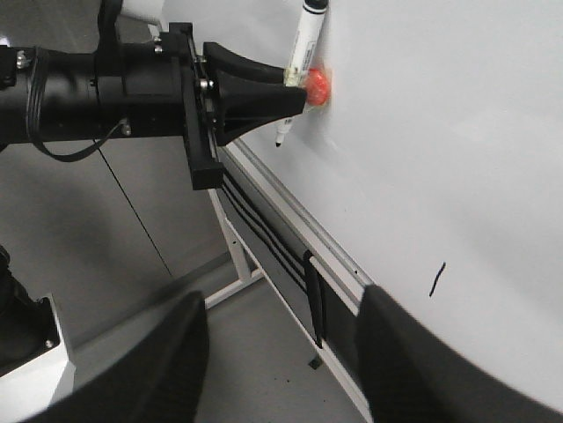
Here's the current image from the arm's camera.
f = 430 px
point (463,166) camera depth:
244 millimetres
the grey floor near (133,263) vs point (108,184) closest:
point (108,184)
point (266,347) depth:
1296 millimetres
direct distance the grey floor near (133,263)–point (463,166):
1126 millimetres
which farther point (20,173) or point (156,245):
point (156,245)
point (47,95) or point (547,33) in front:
point (547,33)
